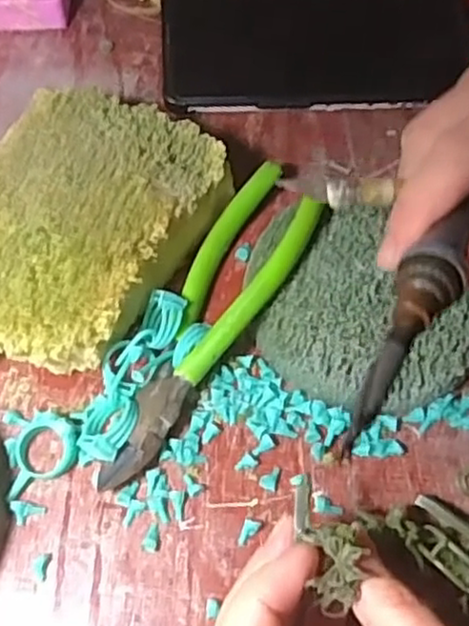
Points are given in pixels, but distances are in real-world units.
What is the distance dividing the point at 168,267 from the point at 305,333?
75 mm

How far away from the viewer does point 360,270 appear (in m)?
0.287

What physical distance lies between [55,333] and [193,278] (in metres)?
0.066

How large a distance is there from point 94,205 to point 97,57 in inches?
5.53

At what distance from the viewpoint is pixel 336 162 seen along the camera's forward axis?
345 millimetres

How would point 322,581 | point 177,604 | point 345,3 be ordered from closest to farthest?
1. point 322,581
2. point 177,604
3. point 345,3

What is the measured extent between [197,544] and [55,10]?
29.2 cm

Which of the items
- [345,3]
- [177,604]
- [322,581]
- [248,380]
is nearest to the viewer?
[322,581]

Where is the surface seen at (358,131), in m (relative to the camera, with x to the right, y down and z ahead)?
(0.065, -0.095, 0.358)

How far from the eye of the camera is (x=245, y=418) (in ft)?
0.918

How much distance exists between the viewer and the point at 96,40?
1.282 feet

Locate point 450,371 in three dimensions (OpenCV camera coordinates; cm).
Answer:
(8.7, 2.3, 27.2)

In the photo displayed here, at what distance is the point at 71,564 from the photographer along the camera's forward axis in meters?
0.255

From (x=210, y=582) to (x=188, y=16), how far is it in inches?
11.15

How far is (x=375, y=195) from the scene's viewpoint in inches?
9.62

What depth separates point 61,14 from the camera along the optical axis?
38.1 cm

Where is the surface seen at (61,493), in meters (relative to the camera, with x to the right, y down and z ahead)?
(-0.067, 0.070, 0.267)

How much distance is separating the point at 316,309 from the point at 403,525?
0.299 feet

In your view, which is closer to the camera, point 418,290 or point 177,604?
point 418,290

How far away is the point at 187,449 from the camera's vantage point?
0.273 meters

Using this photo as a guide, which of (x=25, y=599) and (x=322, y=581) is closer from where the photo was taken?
(x=322, y=581)

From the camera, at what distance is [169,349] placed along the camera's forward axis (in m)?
0.285
